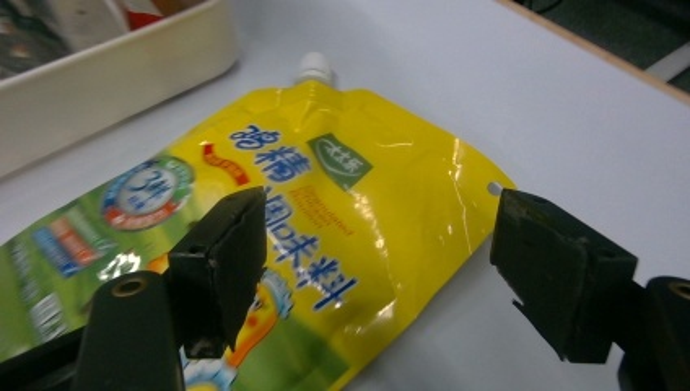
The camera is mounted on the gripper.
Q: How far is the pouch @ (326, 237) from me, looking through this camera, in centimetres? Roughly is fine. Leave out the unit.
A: 15
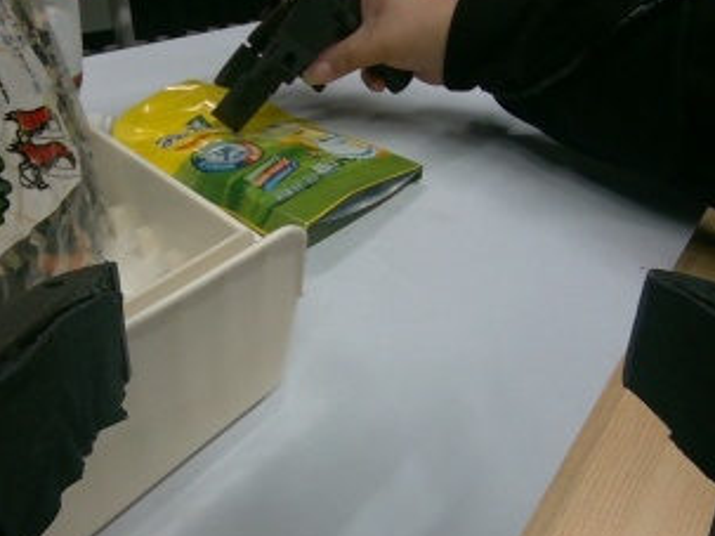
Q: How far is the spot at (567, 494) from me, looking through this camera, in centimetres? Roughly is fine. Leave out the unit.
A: 21
